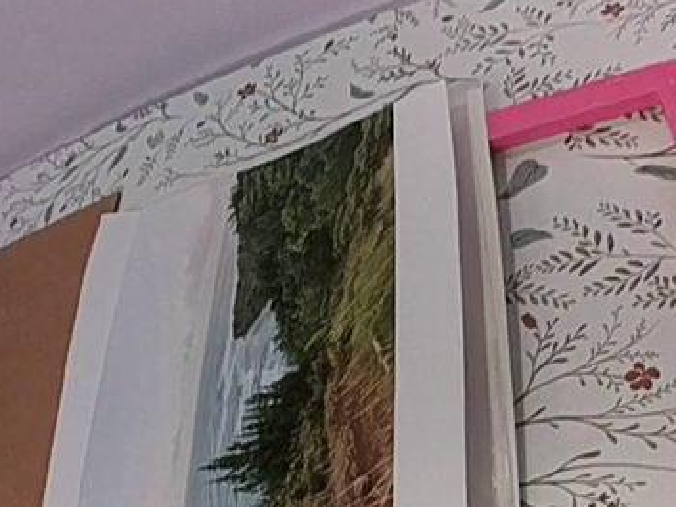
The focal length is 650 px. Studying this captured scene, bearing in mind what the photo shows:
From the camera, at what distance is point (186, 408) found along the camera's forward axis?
36.1 centimetres

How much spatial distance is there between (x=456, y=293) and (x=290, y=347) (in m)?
0.10

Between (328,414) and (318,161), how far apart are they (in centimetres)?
16.1

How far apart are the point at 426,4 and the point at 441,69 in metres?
0.08

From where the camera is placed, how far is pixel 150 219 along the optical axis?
47.4 centimetres

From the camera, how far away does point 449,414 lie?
0.27 metres

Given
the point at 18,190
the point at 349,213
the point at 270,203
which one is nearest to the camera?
the point at 349,213

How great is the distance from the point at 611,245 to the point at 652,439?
10.0 cm

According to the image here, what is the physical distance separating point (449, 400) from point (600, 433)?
7.0 cm

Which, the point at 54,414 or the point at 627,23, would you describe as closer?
the point at 627,23

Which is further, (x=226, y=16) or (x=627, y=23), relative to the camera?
(x=226, y=16)

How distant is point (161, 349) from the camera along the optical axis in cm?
39.6

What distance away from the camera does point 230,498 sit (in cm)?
31.5

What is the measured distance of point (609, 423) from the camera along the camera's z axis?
0.26 m

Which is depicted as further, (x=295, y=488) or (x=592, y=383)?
(x=295, y=488)

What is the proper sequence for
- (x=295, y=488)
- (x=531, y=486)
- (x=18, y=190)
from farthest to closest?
(x=18, y=190) > (x=295, y=488) > (x=531, y=486)

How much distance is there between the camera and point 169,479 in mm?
341

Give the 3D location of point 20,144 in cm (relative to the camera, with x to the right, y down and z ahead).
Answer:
(-37.6, -12.8, 70.3)

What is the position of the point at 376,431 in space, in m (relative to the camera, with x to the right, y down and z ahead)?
(0.017, 0.081, 0.289)

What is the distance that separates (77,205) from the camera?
1.932ft

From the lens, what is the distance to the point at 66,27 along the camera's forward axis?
1.829ft

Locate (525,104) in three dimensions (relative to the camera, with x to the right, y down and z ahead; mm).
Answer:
(106, -85, 354)

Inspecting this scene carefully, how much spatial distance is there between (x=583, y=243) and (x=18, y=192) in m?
0.61
